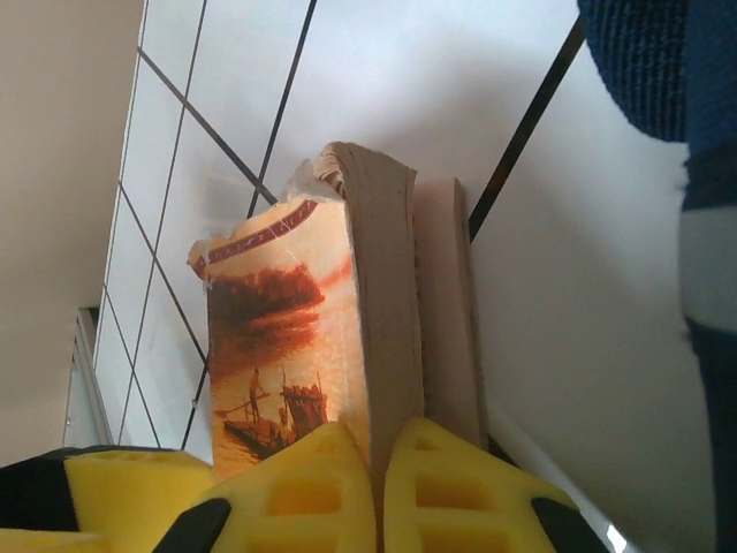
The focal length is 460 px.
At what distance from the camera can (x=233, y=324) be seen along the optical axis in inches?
5.61

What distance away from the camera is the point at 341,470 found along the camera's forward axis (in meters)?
0.07

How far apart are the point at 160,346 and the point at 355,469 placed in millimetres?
250

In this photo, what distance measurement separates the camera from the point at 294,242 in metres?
0.11

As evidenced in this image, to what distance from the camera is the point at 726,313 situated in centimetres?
7.1

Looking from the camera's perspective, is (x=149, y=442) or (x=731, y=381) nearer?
(x=731, y=381)

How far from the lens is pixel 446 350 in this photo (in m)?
0.11

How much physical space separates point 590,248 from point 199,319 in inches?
7.80

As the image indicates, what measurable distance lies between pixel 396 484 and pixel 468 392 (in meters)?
0.04

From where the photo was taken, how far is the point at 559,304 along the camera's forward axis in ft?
0.30

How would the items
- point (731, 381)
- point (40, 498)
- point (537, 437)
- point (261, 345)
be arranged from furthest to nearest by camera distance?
point (40, 498) → point (261, 345) → point (537, 437) → point (731, 381)

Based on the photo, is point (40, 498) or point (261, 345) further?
point (40, 498)

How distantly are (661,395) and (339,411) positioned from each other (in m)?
0.06

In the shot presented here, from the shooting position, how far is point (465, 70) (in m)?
0.11

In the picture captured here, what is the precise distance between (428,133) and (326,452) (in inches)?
3.20

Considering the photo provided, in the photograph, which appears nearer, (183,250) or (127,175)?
(183,250)

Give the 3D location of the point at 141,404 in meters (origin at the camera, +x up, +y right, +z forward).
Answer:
(-0.088, -0.161, 0.321)

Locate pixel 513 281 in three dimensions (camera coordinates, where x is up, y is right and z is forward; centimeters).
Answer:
(0.0, 3.2, 10.0)

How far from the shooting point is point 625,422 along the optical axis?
0.08 metres

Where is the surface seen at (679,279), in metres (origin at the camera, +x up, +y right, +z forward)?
(0.000, 0.053, 0.076)

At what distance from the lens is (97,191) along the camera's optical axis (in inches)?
16.12

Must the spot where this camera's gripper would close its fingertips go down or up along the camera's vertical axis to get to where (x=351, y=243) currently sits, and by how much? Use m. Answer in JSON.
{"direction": "up", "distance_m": 0.041}

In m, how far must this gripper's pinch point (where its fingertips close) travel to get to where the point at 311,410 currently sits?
0.02

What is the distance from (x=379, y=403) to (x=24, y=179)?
428 millimetres

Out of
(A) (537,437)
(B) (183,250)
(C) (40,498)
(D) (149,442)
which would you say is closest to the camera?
(A) (537,437)

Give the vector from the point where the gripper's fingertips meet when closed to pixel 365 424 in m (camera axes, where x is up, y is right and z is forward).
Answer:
(0.009, -0.003, -0.012)

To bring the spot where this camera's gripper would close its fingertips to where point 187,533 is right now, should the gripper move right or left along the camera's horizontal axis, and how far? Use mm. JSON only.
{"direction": "left", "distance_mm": 24}
